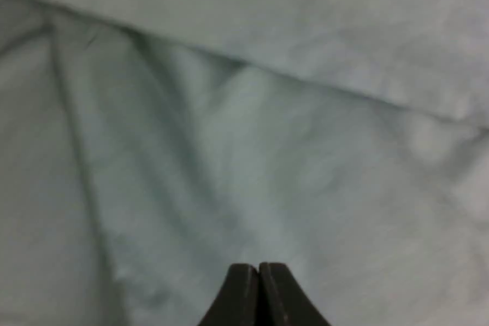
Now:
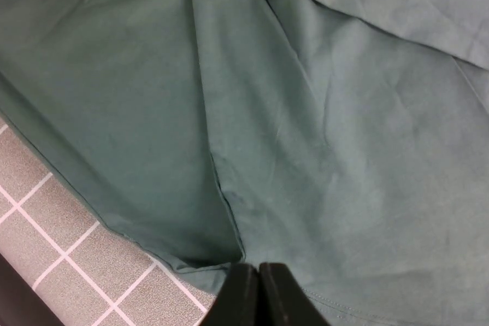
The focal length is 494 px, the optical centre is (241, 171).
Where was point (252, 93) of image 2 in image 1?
[142, 160]
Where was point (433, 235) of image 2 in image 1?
[365, 305]
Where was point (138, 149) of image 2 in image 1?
[15, 240]
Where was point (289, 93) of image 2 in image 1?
[185, 156]
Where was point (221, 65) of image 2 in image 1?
[102, 130]
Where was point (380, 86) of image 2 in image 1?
[289, 137]
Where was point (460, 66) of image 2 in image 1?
[378, 105]
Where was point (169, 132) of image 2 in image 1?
[49, 216]
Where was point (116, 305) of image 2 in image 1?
out of view
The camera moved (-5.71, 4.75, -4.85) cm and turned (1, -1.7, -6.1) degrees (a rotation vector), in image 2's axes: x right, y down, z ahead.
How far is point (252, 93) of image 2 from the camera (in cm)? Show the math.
Match in image 1: (142, 160)
Lens distortion: small
Without the rotation = (142, 160) rotated by (-1, 1.7, 6.1) degrees = (158, 159)
Shift in x = 158 − 252 = -94 px
Pixels from centre = 158 − 241 = -83 px
Depth = (focal length × move right − pixels from centre × move ahead) / shift = (494 × (-5.71) − (-83) × (-4.85)) / (-94) = (-2820.74 − 402.55) / (-94) = -3223.29 / (-94) = 34.3 cm
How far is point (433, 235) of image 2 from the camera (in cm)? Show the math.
Match in image 1: (365, 305)
Lens distortion: small
Without the rotation = (365, 305) rotated by (-1, 1.7, 6.1) degrees = (366, 329)
Shift in y = 329 − 235 = 94 px
Pixels from centre = 329 − 171 = 158 px
Depth = (focal length × move down − pixels from centre × move ahead) / shift = (494 × 4.75 − 158 × (-4.85)) / 94 = (2346.5 − (-766.3)) / 94 = 3112.8 / 94 = 33.1 cm
